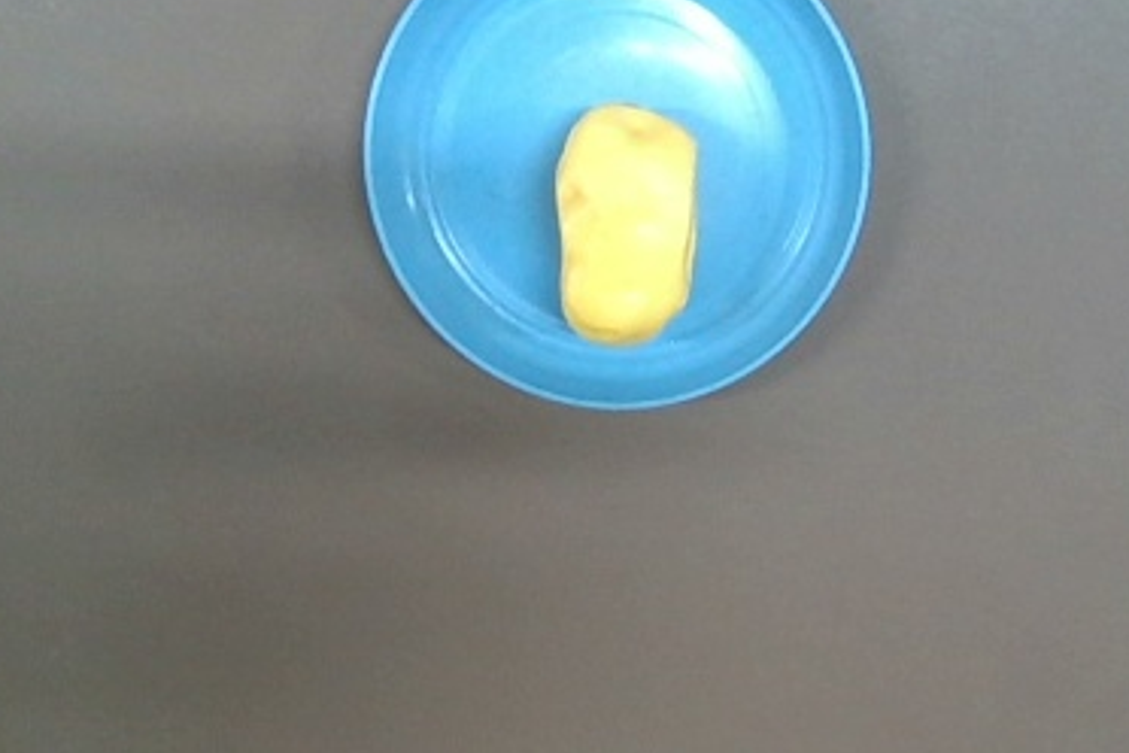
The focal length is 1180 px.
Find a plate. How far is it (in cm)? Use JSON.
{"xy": [587, 1], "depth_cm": 45.6}
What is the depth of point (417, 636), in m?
0.545
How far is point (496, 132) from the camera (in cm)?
47.3
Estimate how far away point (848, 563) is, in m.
0.525
